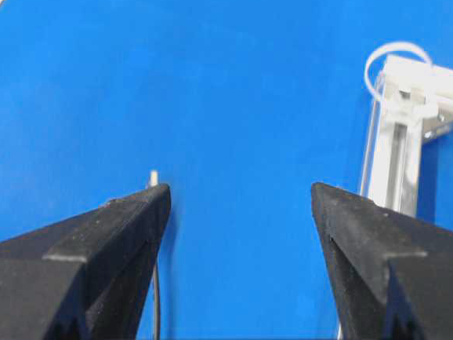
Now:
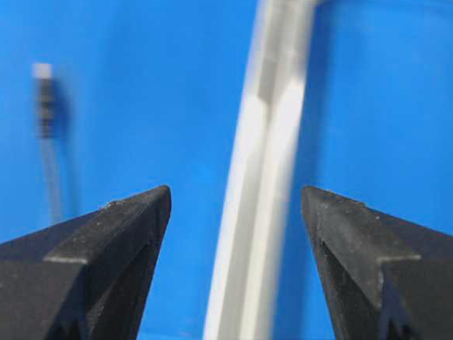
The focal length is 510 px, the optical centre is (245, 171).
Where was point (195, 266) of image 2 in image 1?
out of view
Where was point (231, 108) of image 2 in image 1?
hidden
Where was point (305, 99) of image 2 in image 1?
hidden
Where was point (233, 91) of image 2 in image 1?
hidden
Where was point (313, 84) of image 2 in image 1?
hidden
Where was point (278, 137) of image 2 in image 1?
hidden
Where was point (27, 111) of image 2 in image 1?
hidden
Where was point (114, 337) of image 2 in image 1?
on the gripper
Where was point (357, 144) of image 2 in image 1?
out of view
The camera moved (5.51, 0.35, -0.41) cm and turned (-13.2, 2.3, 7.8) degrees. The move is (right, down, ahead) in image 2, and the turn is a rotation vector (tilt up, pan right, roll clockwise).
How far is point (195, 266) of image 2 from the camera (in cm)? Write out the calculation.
In image 1: out of view, so can't triangulate
Depth ≈ 28.6 cm
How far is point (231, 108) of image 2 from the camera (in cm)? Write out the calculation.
In image 1: hidden, so can't triangulate
Depth ≈ 31.7 cm
